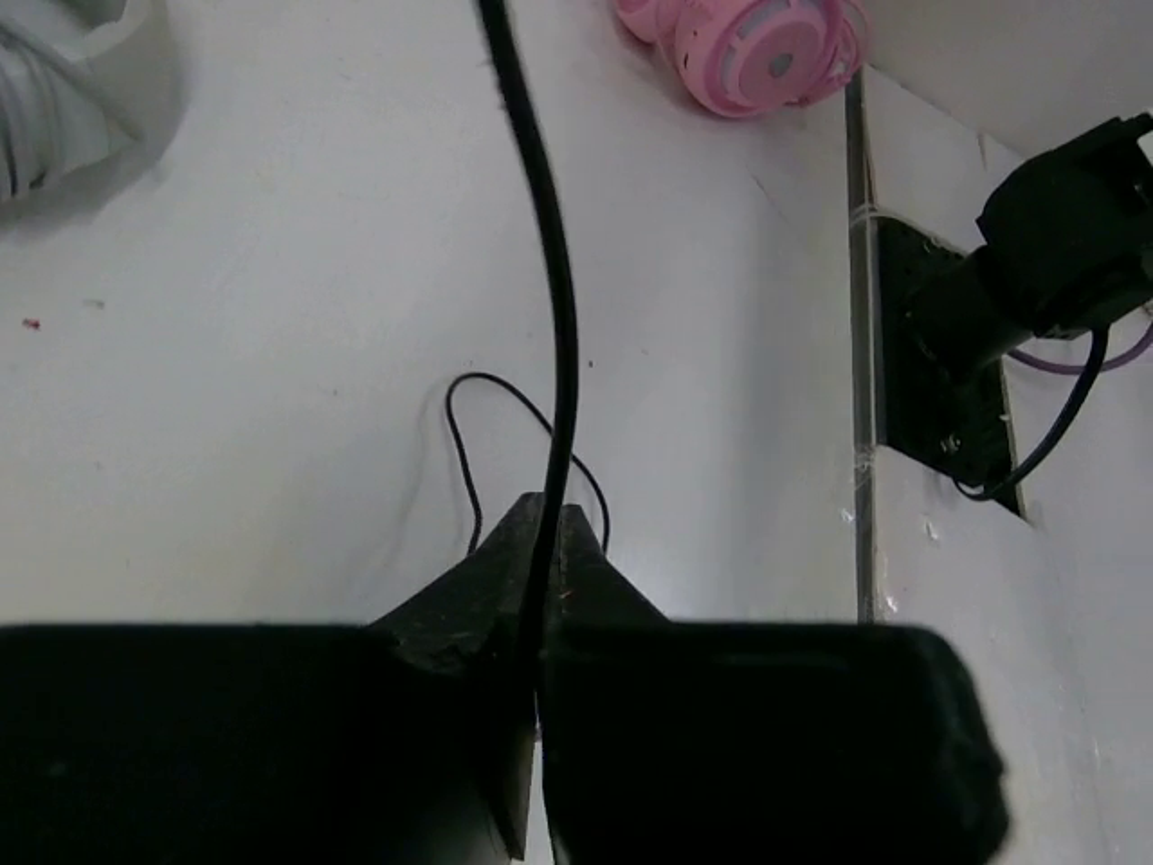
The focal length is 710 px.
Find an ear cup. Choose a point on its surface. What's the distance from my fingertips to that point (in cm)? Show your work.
Where the fingertips would meet: at (547, 518), depth ≈ 14.9 cm
Ear cup: at (750, 58), depth ≈ 41.8 cm
Forward = object depth − fingertip depth = 41.8 − 14.9 = 26.9 cm
Right of the fingertips ≈ 11.0 cm
Down from the fingertips ≈ -24.3 cm
Total distance = √(forward² + right² + down²) = √(26.9² + 11.0² + (-24.3)²) = 37.9 cm
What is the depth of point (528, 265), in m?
0.352
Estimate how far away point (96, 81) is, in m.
0.232
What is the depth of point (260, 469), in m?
0.255
